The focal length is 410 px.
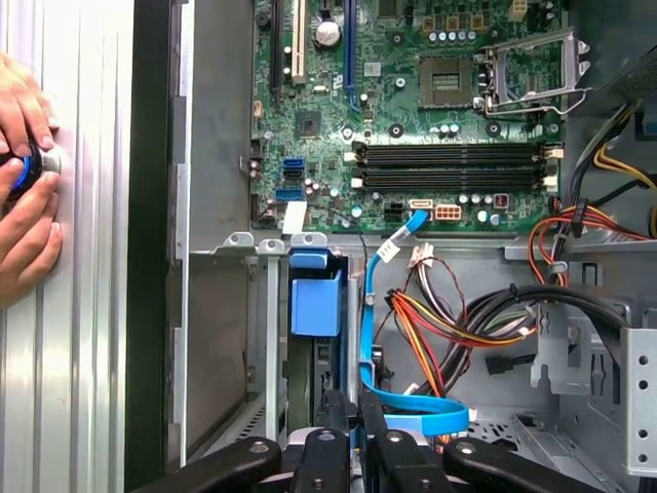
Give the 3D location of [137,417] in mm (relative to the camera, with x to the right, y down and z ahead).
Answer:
(-87, 75, 183)

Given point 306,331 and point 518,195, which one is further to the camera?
point 518,195

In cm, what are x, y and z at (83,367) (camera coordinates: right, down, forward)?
(-23.2, 10.9, 38.0)

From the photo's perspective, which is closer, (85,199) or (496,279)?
(496,279)

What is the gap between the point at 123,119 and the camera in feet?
1.24

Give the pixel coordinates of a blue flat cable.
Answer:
(411, 406)

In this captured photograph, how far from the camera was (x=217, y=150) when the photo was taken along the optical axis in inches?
10.89

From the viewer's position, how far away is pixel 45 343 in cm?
38.5

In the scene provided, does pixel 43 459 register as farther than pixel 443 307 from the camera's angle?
Yes

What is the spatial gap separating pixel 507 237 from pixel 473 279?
0.04m

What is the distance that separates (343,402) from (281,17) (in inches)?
12.38

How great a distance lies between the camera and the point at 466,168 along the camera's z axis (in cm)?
31.4

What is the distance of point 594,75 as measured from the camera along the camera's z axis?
0.902 ft

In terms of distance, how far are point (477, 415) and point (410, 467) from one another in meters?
0.27

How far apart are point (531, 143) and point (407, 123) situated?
3.73 inches

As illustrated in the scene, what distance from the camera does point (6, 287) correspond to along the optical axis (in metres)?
0.36

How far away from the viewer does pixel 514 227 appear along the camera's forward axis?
0.31m

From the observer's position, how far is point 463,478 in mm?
102
